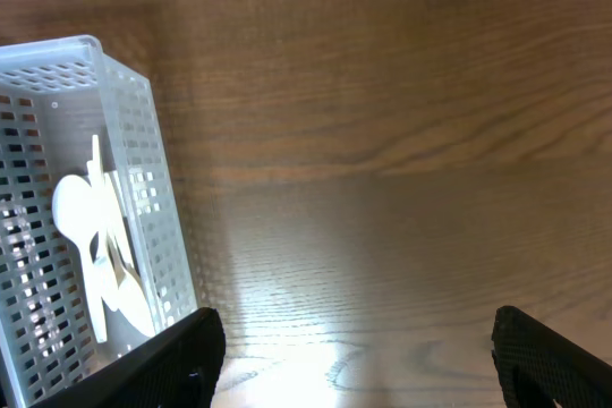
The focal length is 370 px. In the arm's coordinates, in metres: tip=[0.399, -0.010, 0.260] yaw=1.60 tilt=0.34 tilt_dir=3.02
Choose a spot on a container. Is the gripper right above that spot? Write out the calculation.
Container: pixel (71, 95)
Where the gripper would land: (338, 212)
Offset right in the image ~ -0.248 m
Offset up in the image ~ 0.110 m
Image right, in the arm's axes = (cos(yaw), sin(yaw)) = (cos(1.60), sin(1.60)) = (-0.029, 1.000)
Image up, in the arm's axes = (-sin(yaw), cos(yaw)) = (-1.000, -0.029)
Move = offset right * image right + offset up * image up = -0.248 * (-0.029, 1.000) + 0.110 * (-1.000, -0.029) = (-0.103, -0.251) m
Goal = tip + move = (0.399, -0.010) + (-0.103, -0.251) = (0.296, -0.261) m
Length of the move = sqrt((-0.103)**2 + (-0.251)**2) = 0.271 m
Lined up (within 0.02 m)? 0.271 >= 0.02, so no
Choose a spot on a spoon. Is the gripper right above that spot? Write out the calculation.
Spoon: pixel (76, 219)
Where the gripper would land: (338, 212)
Offset right in the image ~ -0.248 m
Offset up in the image ~ -0.005 m
Image right, in the arm's axes = (cos(yaw), sin(yaw)) = (cos(1.60), sin(1.60)) = (-0.029, 1.000)
Image up, in the arm's axes = (-sin(yaw), cos(yaw)) = (-1.000, -0.029)
Move = offset right * image right + offset up * image up = -0.248 * (-0.029, 1.000) + (-0.005) * (-1.000, -0.029) = (0.012, -0.248) m
Goal = tip + move = (0.399, -0.010) + (0.012, -0.248) = (0.411, -0.258) m
Length of the move = sqrt(0.012**2 + (-0.248)**2) = 0.248 m
Lined up (within 0.02 m)? 0.248 >= 0.02, so no
